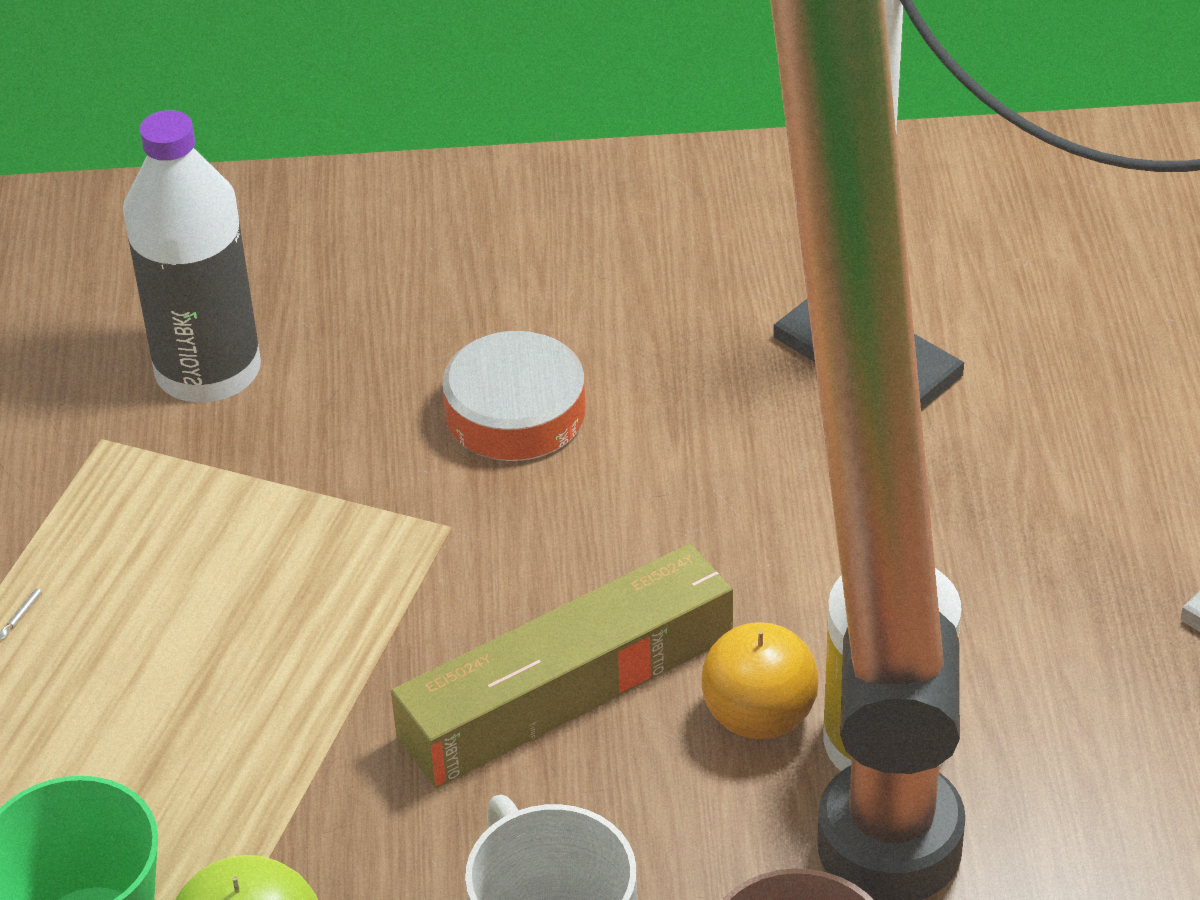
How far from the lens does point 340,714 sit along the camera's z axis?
1.582 m

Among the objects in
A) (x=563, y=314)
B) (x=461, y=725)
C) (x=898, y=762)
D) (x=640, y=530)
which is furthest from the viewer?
(x=563, y=314)

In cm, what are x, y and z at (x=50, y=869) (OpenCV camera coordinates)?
(-28.3, 21.6, 148.2)

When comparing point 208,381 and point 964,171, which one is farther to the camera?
point 964,171

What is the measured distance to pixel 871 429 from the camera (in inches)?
49.59

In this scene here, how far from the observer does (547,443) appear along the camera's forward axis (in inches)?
67.30

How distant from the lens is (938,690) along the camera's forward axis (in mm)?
1381

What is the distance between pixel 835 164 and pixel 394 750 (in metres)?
0.535

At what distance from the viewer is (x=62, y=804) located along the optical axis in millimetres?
1464

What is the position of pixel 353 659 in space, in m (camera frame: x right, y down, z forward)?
(-0.138, 0.117, 1.610)

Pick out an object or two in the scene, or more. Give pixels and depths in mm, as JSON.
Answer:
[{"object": "can", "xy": [514, 395], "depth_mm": 1708}, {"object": "bottle", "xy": [190, 267], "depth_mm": 1685}]

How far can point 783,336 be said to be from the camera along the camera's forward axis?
1.777m

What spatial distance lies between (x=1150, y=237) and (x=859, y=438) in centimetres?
64.1

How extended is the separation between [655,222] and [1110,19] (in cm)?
142.0

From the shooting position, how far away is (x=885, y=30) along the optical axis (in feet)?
3.712

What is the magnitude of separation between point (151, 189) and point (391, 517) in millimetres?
236

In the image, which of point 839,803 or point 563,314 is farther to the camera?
point 563,314

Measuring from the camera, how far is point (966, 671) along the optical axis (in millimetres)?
1591
